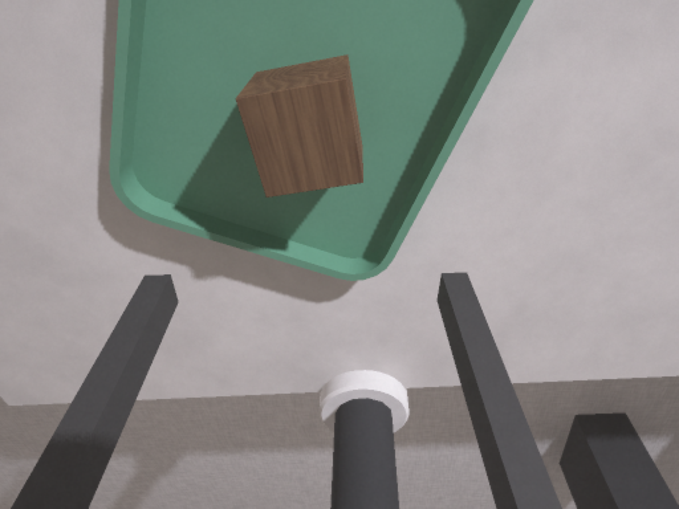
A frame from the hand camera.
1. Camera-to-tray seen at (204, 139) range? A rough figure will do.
around 0.3 m
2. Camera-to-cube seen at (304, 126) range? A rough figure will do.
around 0.2 m
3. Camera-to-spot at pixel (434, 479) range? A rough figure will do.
around 1.7 m
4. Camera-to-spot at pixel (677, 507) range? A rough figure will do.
around 1.2 m
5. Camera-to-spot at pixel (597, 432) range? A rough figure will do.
around 1.4 m
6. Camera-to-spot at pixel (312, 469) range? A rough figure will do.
around 1.7 m
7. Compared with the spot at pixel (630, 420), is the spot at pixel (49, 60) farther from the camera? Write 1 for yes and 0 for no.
0
